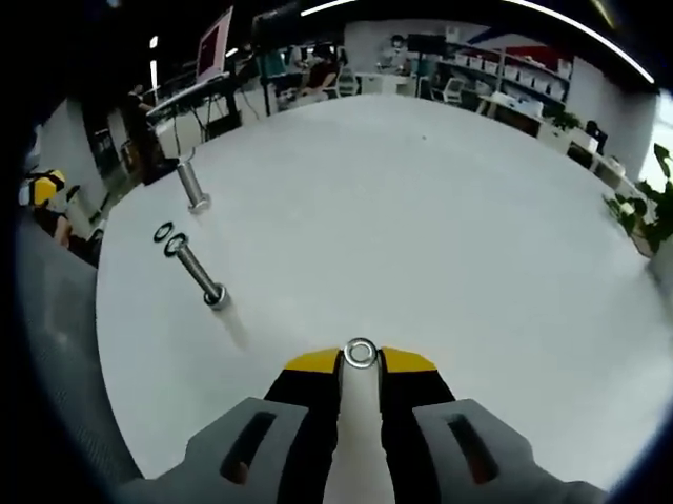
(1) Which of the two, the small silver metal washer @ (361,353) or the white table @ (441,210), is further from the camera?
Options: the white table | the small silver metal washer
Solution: the white table
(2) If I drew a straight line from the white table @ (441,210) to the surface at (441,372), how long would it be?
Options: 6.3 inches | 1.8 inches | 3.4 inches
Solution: 6.3 inches
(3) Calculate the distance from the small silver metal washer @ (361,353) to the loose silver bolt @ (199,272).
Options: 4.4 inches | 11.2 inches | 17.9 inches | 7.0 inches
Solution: 4.4 inches
